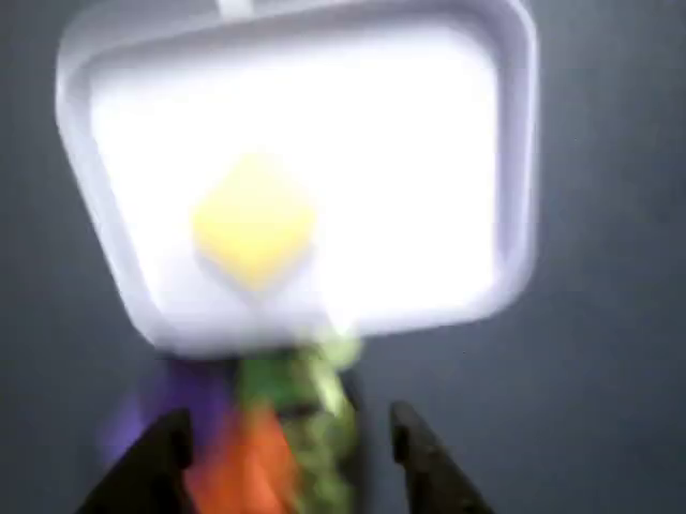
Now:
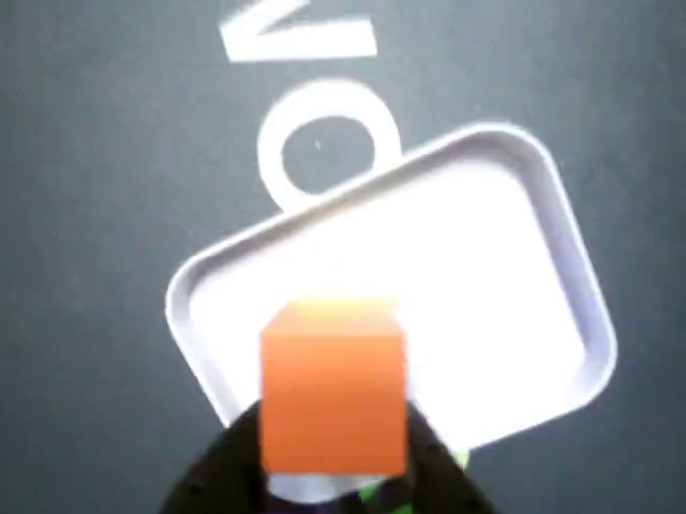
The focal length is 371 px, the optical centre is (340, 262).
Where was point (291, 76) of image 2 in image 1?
out of view
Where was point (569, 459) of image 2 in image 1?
[453, 353]
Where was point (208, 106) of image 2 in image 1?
out of view
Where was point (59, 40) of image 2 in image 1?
out of view
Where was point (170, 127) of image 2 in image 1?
out of view
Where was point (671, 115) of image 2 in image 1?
out of view
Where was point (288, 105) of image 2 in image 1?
out of view
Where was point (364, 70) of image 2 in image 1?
out of view
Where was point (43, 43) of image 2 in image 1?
out of view
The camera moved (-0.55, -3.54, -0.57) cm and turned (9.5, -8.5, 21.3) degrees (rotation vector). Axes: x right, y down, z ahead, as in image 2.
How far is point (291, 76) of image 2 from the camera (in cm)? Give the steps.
Match in image 1: out of view, so can't triangulate
Depth ≈ 11.7 cm
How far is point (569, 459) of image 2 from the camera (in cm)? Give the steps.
Match in image 1: (453, 353)
Lens distortion: small
Corrected for the turn = (453, 353) rotated by (-9.5, 8.5, -21.3) degrees = (564, 364)
Parallax in y = 364 − 459 = -95 px
Pixels from centre = 364 − 262 = 102 px
Depth = (focal length × move down − pixels from centre × move ahead) / parallax = (371 × (-3.54) − 102 × (-0.57)) / (-95) = (-1313.34 − (-58.14)) / (-95) = -1255.2 / (-95) = 13.2 cm
